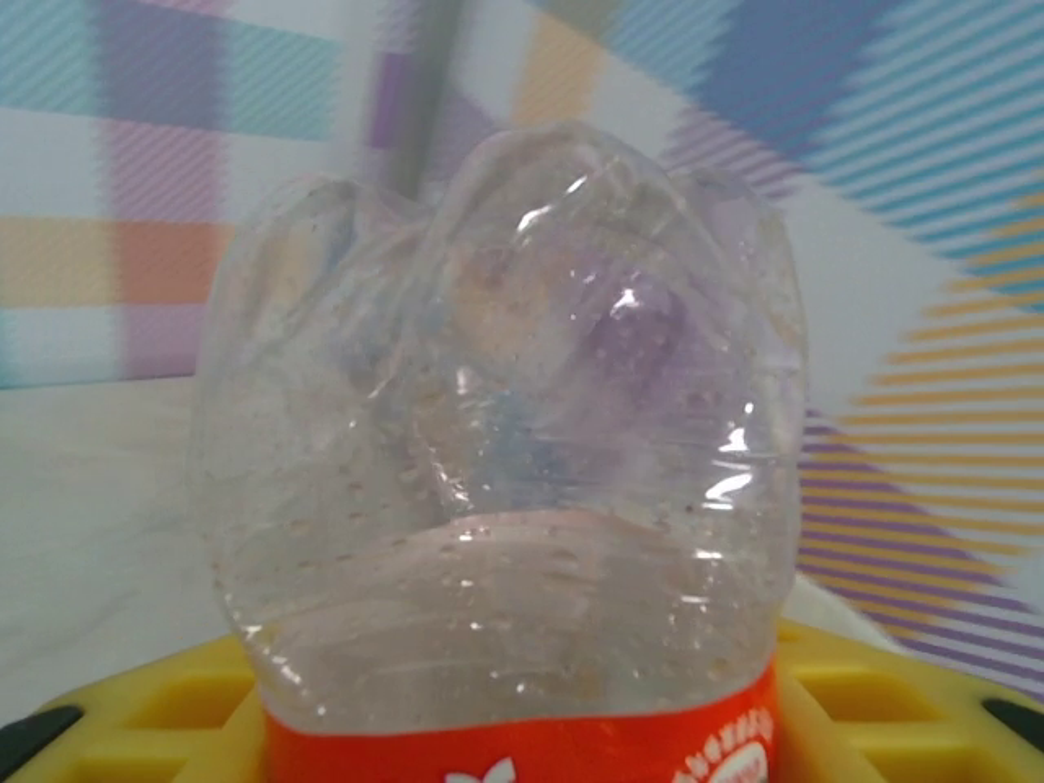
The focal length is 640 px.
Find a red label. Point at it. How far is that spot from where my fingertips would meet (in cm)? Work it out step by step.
Where the fingertips would meet: at (524, 635), depth ≈ 9.3 cm
Red label: at (542, 751), depth ≈ 3.9 cm
Forward = object depth - fingertip depth = 3.9 - 9.3 = -5.4 cm
Right of the fingertips ≈ 0.0 cm
Down from the fingertips ≈ -1.3 cm
Total distance = √(forward² + right² + down²) = √((-5.4)² + 0.0² + (-1.3)²) = 5.6 cm
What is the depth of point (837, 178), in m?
0.294
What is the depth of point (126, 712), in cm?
6.3
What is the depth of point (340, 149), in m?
0.601
